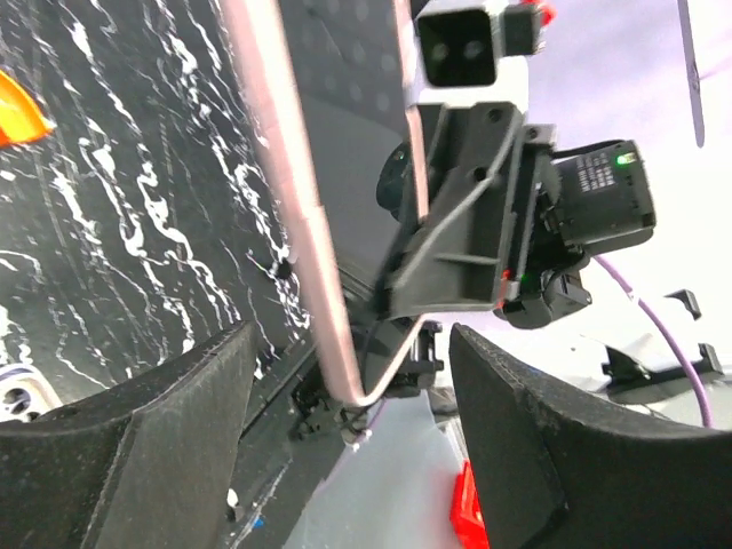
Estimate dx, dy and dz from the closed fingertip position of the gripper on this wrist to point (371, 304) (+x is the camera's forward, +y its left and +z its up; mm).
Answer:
(9, -7, 9)

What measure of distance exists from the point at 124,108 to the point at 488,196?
357 millimetres

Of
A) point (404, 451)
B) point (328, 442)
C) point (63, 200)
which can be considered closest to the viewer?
point (63, 200)

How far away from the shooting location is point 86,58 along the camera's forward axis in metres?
0.38

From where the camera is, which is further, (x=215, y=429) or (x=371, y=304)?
(x=371, y=304)

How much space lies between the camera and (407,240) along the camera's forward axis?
0.18 m

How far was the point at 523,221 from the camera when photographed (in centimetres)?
22.5

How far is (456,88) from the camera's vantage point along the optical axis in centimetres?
24.5

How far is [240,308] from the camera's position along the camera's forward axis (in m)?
0.48

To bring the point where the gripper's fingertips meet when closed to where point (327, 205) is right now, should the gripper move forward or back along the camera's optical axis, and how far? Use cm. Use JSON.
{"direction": "back", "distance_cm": 2.7}

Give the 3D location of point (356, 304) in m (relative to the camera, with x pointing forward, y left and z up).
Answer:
(0.150, 0.000, -0.009)

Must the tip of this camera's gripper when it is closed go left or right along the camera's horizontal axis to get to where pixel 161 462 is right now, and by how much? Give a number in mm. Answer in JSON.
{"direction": "left", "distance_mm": 31}

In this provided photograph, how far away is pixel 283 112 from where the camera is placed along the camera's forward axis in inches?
4.02

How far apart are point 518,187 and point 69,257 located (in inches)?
12.53

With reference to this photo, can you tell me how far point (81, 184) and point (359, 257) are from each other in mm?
311

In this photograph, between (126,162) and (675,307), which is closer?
(126,162)

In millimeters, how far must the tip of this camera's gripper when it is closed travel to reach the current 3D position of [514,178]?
125

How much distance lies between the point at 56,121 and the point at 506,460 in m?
0.40

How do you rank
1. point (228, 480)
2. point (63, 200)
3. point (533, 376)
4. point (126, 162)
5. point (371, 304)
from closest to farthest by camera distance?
point (533, 376), point (228, 480), point (371, 304), point (63, 200), point (126, 162)

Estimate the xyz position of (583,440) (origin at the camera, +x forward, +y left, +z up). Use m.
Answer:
(0.063, -0.032, -0.023)

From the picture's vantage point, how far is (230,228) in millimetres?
493

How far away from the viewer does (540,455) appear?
0.08 metres

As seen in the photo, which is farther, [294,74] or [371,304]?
[371,304]

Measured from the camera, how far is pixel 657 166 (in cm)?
61.5

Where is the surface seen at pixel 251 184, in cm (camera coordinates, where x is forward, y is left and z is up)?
(54.4, 13.0, 11.4)

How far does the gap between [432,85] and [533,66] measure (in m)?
0.45

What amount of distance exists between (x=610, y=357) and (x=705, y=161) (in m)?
0.34
